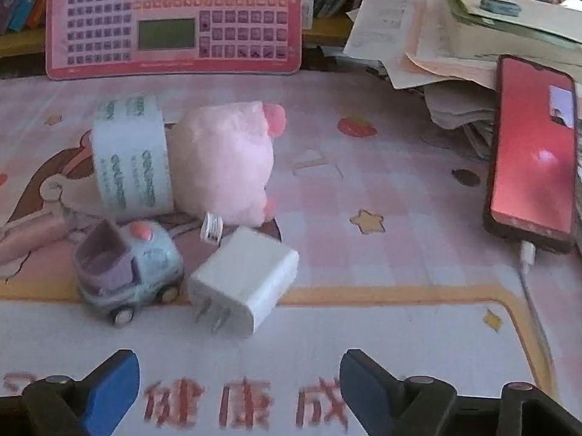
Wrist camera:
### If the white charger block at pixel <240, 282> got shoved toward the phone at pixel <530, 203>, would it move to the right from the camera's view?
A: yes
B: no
A

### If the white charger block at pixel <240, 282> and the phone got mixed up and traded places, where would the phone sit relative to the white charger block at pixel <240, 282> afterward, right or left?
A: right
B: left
B

